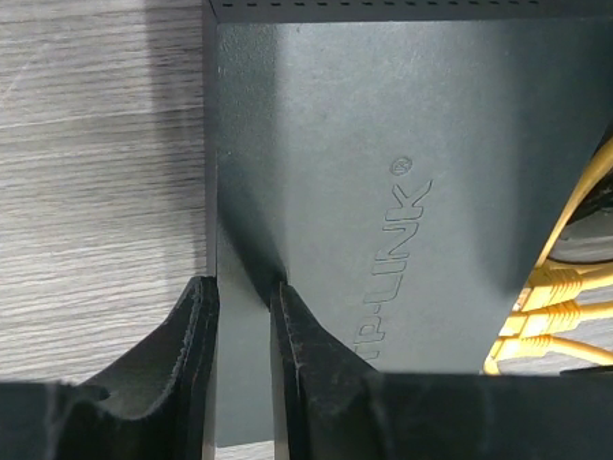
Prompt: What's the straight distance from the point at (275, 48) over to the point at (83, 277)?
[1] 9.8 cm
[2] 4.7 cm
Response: [1] 9.8 cm

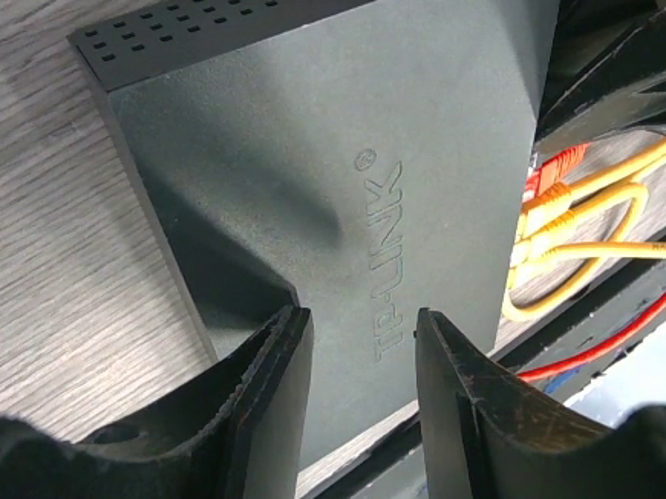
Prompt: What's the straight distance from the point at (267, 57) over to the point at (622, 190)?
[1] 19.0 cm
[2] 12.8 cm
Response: [1] 19.0 cm

